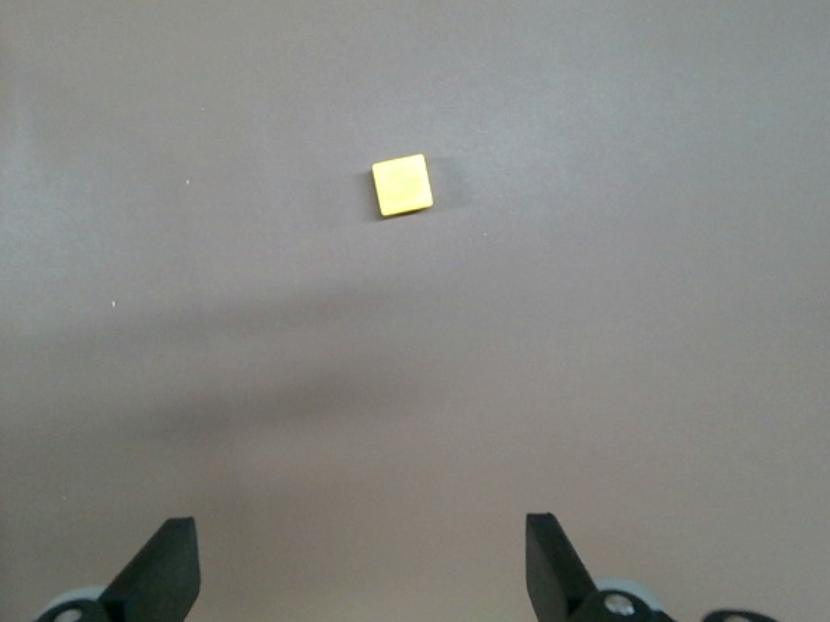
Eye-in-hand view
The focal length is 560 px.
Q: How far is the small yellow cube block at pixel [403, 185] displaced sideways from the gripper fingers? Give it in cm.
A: Estimate: 1.8 cm to the right.
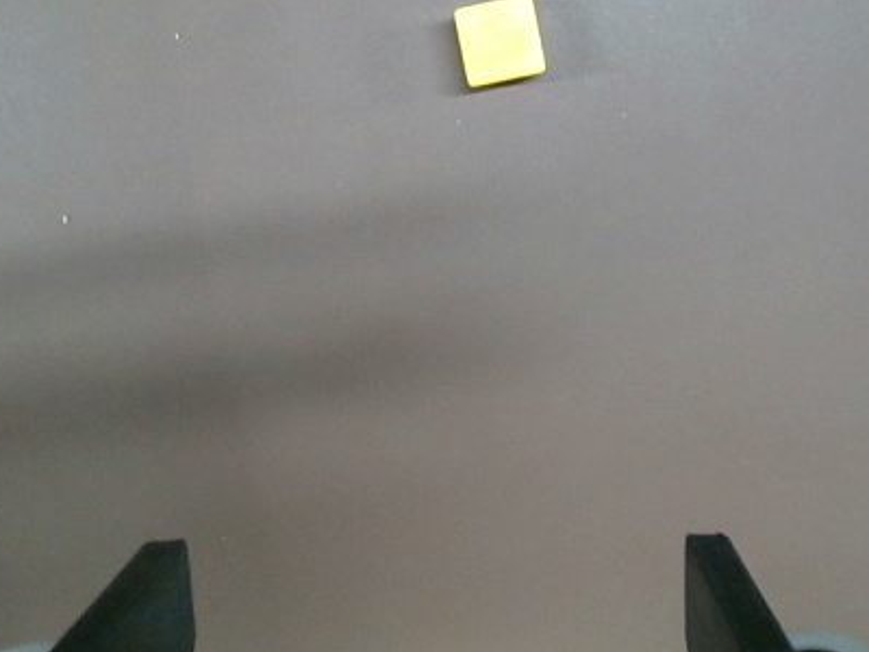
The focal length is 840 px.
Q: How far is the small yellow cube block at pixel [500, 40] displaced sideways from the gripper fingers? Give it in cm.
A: Estimate: 1.8 cm to the right.
